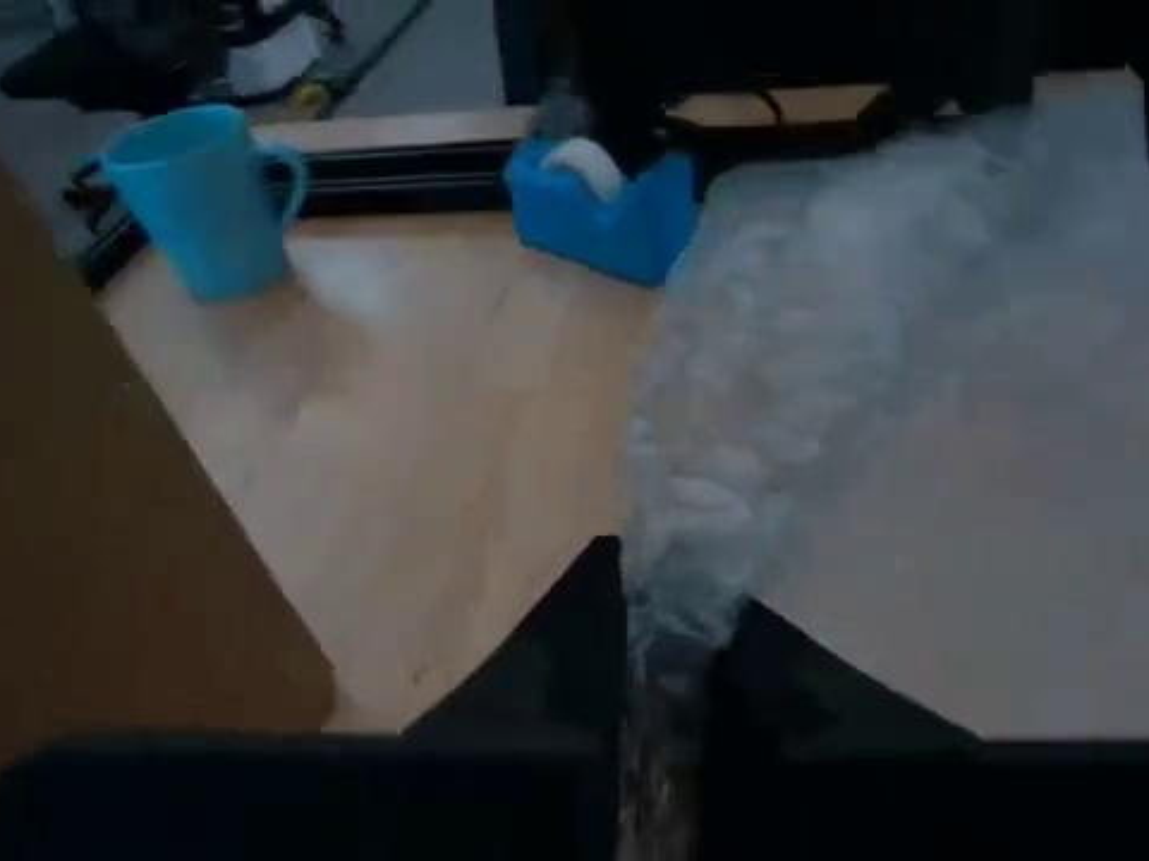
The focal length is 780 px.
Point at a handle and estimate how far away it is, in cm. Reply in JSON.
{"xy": [276, 151], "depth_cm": 48.7}
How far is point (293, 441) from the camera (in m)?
0.390
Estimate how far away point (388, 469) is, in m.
0.365
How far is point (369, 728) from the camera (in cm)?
27.1
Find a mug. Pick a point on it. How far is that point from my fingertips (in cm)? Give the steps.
Where the fingertips would meet: pixel (628, 573), depth ≈ 11.0 cm
Mug: pixel (180, 163), depth ≈ 43.6 cm
Forward = object depth − fingertip depth = 43.6 − 11.0 = 32.6 cm
Right of the fingertips ≈ -22.3 cm
Down from the fingertips ≈ -17.4 cm
Total distance = √(forward² + right² + down²) = √(32.6² + (-22.3)² + (-17.4)²) = 43.2 cm
